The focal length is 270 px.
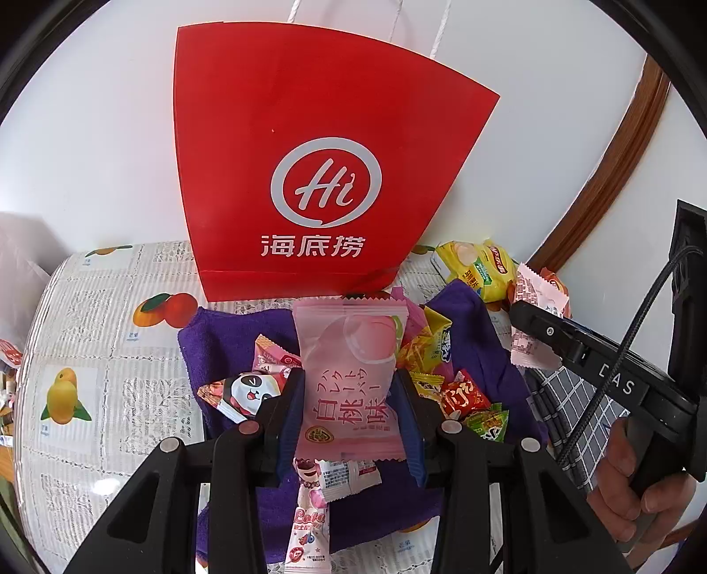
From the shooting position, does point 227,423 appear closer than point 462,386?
Yes

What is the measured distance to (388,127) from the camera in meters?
0.155

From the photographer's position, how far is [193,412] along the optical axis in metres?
0.202

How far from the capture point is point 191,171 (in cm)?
14.9

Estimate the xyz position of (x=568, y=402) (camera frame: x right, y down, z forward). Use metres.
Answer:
(0.314, 0.137, 0.280)

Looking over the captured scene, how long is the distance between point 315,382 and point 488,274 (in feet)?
1.131

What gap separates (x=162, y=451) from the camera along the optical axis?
5.8 cm

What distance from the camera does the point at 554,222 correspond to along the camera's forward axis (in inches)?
18.78

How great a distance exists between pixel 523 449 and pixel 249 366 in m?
0.228

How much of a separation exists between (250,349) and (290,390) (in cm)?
15.8

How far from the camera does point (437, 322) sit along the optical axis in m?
0.263

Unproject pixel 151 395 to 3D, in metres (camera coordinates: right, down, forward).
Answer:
(-0.187, 0.083, 0.196)

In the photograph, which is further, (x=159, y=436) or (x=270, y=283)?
(x=270, y=283)

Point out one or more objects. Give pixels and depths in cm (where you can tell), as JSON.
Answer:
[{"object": "pink peach snack packet", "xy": [349, 380], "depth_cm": 11.2}, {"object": "fruit-print cover", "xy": [97, 353]}, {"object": "purple cloth", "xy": [221, 340], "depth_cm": 22.9}]

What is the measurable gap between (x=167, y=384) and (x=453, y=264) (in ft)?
1.287

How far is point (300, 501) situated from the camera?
152 millimetres

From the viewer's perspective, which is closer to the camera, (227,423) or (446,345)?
(227,423)

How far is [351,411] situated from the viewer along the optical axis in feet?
0.370
